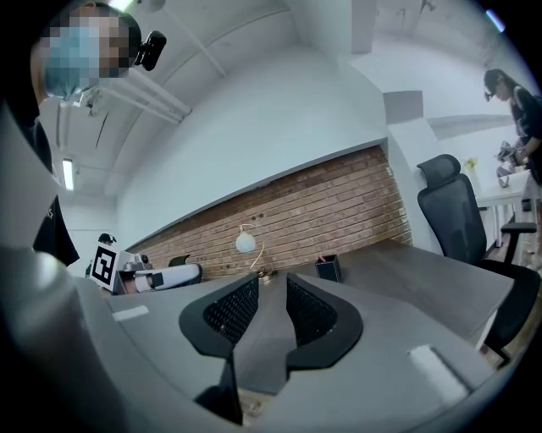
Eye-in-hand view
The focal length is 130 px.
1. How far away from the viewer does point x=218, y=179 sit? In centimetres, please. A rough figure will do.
I'd estimate 101 centimetres.
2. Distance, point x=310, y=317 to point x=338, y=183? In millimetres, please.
Around 926 millimetres.
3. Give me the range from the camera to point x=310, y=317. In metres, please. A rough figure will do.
I'd estimate 0.07 metres.
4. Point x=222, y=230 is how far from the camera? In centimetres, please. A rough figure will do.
Around 114 centimetres.
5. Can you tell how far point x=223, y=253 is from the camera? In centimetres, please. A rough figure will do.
Close to 112 centimetres.
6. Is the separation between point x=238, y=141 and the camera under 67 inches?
yes
